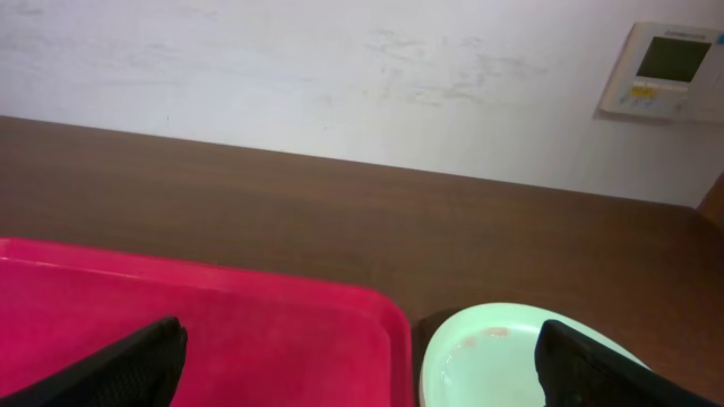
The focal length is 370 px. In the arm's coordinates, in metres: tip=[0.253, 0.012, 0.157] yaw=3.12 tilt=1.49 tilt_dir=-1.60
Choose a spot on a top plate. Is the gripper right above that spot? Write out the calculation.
Top plate: at (509, 356)
Spot straight below the gripper: below the image
Error right in the image ≈ 0.141 m
Error up in the image ≈ 0.134 m
Image right, in the arm's axes = (cos(yaw), sin(yaw)) = (cos(3.12), sin(3.12)) = (-1.000, 0.022)
Image up, in the arm's axes = (-sin(yaw), cos(yaw)) = (-0.022, -1.000)
Move = error right · image right + error up · image up = 0.141 · (-1.000, 0.022) + 0.134 · (-0.022, -1.000) = (-0.144, -0.131) m
New position = tip + move = (0.253, 0.012) + (-0.144, -0.131) = (0.109, -0.119) m
Length of the move = √((-0.144)² + (-0.131)²) = 0.195 m
Lined up (within 0.02 m)? 0.195 ≥ 0.02, so no
